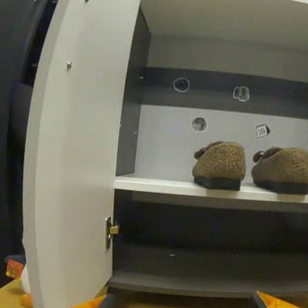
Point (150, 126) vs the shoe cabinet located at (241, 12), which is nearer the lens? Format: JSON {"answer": "shoe cabinet located at (241, 12)"}
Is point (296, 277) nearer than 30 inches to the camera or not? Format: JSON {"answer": true}
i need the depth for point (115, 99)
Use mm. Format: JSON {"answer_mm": 451}
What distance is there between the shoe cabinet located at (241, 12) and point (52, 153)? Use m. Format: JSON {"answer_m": 0.552}
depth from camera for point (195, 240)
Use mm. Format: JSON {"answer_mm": 701}
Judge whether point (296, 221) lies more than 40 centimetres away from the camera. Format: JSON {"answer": true}
